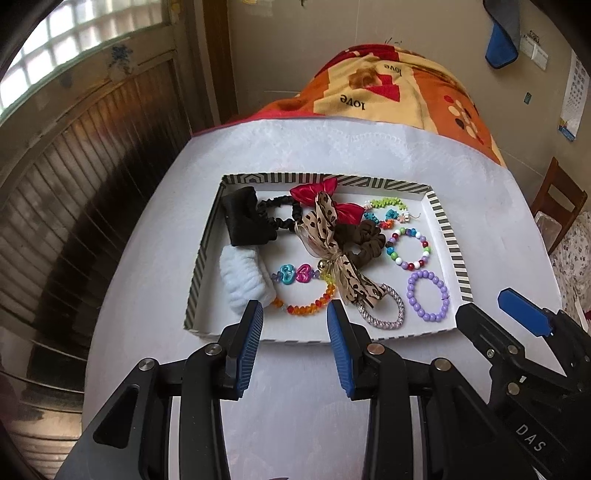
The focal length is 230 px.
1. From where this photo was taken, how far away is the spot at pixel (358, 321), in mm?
237 mm
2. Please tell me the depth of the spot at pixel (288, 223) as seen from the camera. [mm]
290 mm
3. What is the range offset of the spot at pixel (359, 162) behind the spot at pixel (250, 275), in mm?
127 mm
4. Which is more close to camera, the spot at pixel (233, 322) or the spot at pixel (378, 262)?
the spot at pixel (233, 322)
